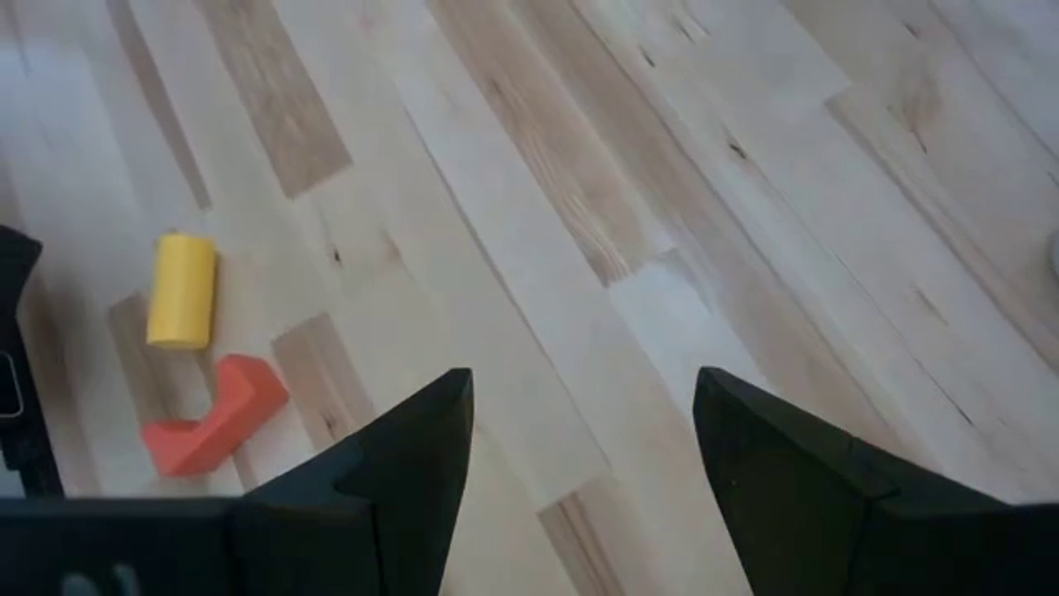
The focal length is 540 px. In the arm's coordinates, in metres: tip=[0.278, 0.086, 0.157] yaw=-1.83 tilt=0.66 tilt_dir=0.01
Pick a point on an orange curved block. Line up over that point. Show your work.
Orange curved block: at (189, 446)
Where the gripper would land: (625, 426)
Offset right in the picture: about -0.210 m
Offset up in the picture: about -0.011 m
Picture right, in the arm's axes = (cos(yaw), sin(yaw)) = (cos(-1.83), sin(-1.83)) = (-0.256, -0.967)
Picture up, in the arm's axes = (-sin(yaw), cos(yaw)) = (0.967, -0.256)
Move = offset right * picture right + offset up * picture up = -0.210 * (-0.256, -0.967) + (-0.011) * (0.967, -0.256) = (0.043, 0.206) m
Goal = tip + move = (0.278, 0.086) + (0.043, 0.206) = (0.321, 0.292) m
Distance to move = sqrt(0.043^2 + 0.206^2) = 0.210 m
Lined up already (within 0.02 m)? 0.210 >= 0.02, so no
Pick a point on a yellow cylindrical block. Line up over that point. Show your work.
Yellow cylindrical block: at (186, 259)
Where the gripper would land: (625, 426)
Offset right in the picture: about -0.234 m
Offset up in the picture: about 0.088 m
Picture right, in the arm's axes = (cos(yaw), sin(yaw)) = (cos(-1.83), sin(-1.83)) = (-0.256, -0.967)
Picture up, in the arm's axes = (-sin(yaw), cos(yaw)) = (0.967, -0.256)
Move = offset right * picture right + offset up * picture up = -0.234 * (-0.256, -0.967) + 0.088 * (0.967, -0.256) = (0.145, 0.204) m
Goal = tip + move = (0.278, 0.086) + (0.145, 0.204) = (0.423, 0.290) m
Distance to move = sqrt(0.145^2 + 0.204^2) = 0.250 m
Lined up already (within 0.02 m)? 0.250 >= 0.02, so no
